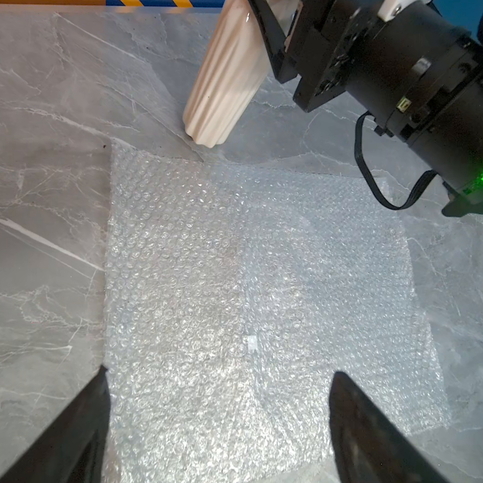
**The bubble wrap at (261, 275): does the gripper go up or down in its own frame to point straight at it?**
down

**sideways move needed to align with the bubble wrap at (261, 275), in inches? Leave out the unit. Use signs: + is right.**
+1.6

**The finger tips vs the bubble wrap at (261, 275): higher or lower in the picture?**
lower

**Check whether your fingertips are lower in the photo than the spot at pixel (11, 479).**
no

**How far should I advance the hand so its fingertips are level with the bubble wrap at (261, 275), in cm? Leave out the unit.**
21.9

